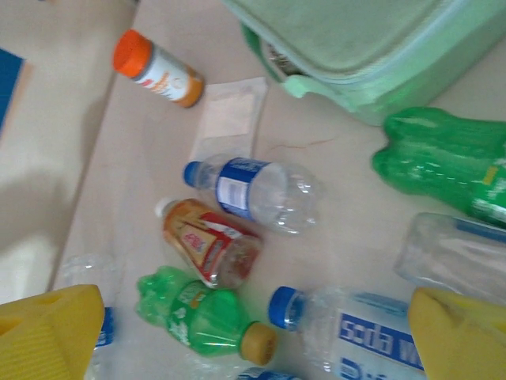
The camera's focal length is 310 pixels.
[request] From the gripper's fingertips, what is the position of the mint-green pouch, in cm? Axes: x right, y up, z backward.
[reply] (7.3, 11.6, -9.5)
